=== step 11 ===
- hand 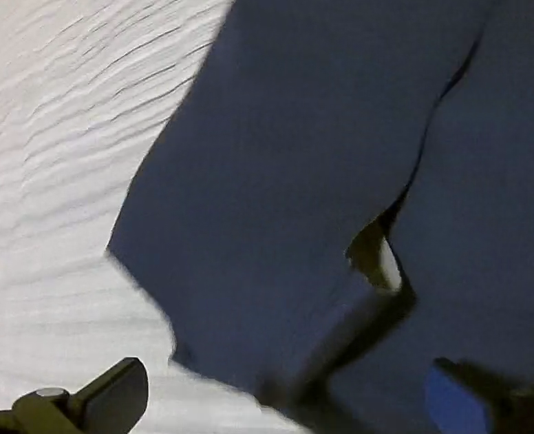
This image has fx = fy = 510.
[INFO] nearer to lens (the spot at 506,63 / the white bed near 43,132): the spot at 506,63
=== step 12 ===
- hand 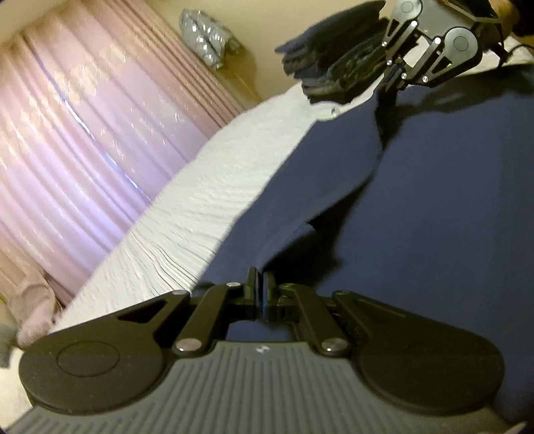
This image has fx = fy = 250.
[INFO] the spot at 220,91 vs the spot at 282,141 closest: the spot at 282,141
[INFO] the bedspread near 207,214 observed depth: 53.2 cm
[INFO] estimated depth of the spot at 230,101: 201.9 cm
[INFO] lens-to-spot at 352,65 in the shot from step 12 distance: 51.6 cm
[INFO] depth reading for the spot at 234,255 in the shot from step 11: 24.2 cm
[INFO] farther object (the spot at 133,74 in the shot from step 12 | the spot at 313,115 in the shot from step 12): the spot at 133,74 in the shot from step 12
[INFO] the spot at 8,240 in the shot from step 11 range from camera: 42.1 cm
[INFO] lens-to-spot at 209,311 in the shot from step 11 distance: 24.3 cm
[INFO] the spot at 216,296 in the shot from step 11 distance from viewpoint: 24.2 cm
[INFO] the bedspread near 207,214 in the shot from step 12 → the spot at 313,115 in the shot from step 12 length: 35.7 cm
